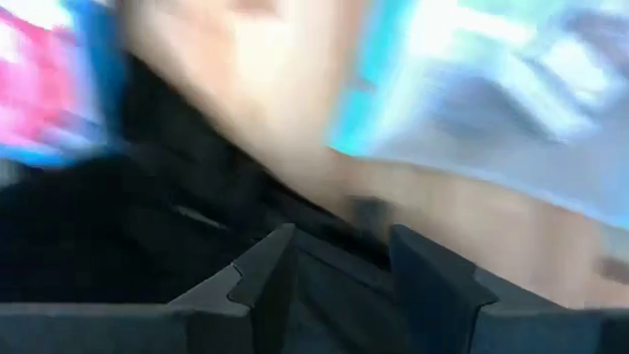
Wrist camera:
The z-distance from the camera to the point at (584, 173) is 256mm.
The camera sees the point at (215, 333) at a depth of 38mm.
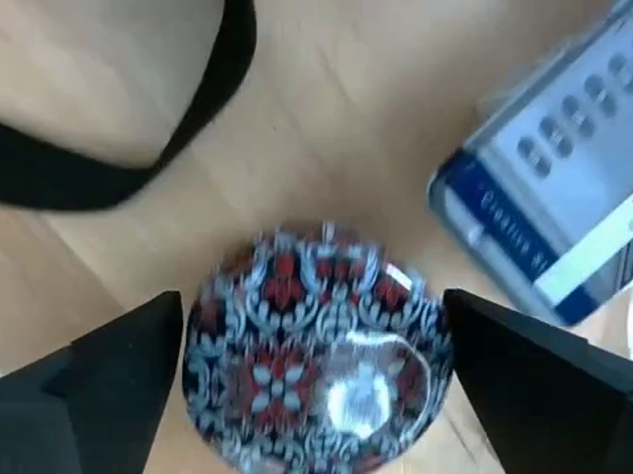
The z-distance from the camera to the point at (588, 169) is 100mm.
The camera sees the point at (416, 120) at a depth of 116mm.
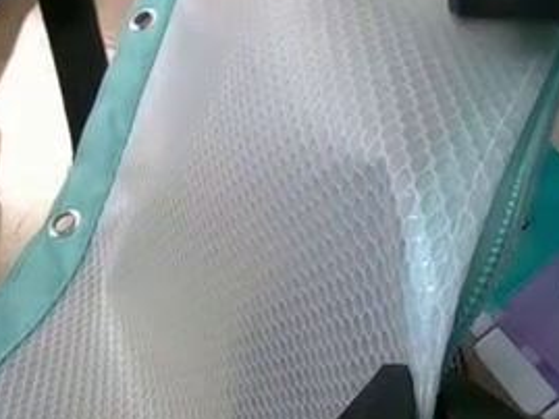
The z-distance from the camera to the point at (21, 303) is 267mm.
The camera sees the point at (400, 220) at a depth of 144mm.
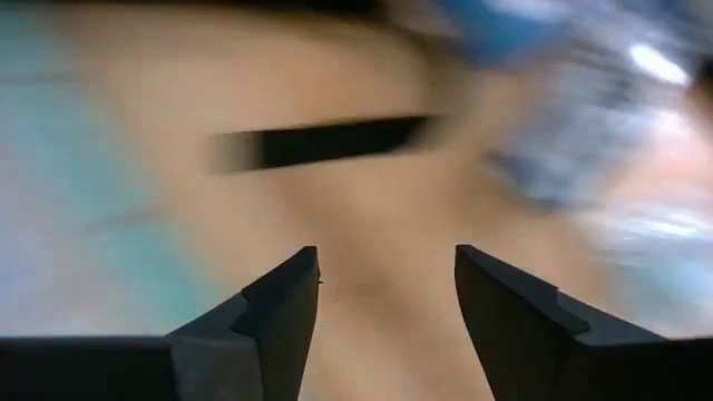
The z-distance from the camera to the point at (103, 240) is 208mm.
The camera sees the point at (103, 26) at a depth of 235mm.
